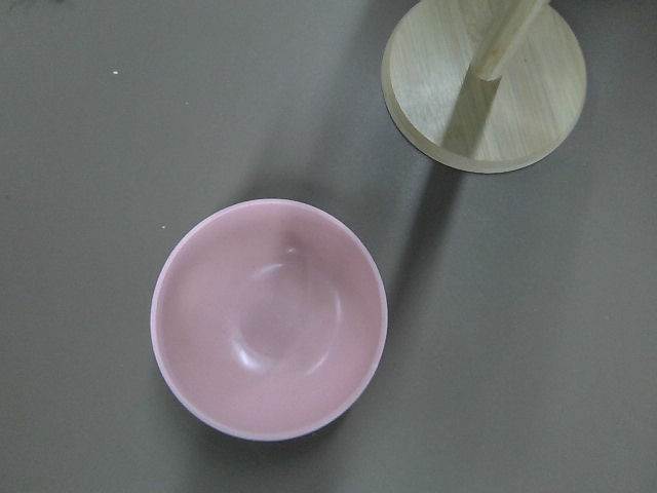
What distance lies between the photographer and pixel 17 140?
0.353m

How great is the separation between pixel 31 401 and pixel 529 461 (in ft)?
1.090

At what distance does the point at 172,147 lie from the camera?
35.2 cm

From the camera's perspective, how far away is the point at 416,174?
34.6 centimetres

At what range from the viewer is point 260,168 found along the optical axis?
1.144 ft

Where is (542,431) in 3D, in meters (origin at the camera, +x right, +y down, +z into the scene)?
(0.139, 0.123, 0.311)

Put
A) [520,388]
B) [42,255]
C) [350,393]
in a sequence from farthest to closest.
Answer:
1. [42,255]
2. [520,388]
3. [350,393]

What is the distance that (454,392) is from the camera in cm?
31.7

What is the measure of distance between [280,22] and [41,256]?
24.9cm

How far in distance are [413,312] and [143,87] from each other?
262 mm

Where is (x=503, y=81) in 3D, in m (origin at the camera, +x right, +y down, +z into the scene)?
(0.127, -0.119, 0.347)

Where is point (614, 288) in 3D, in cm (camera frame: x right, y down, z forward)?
(19.7, 3.0, 32.8)

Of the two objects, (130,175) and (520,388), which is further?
(130,175)

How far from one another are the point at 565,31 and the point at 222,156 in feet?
0.895

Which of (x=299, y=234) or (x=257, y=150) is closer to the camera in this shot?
(x=299, y=234)

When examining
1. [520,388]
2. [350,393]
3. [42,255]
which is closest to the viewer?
[350,393]

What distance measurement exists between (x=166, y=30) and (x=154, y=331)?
240mm

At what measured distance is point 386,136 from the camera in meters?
0.352

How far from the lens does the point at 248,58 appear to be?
365mm

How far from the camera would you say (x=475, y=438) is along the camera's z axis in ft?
1.020

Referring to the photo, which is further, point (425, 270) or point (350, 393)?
point (425, 270)

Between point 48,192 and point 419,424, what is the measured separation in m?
0.309

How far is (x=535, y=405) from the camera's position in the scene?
0.314m
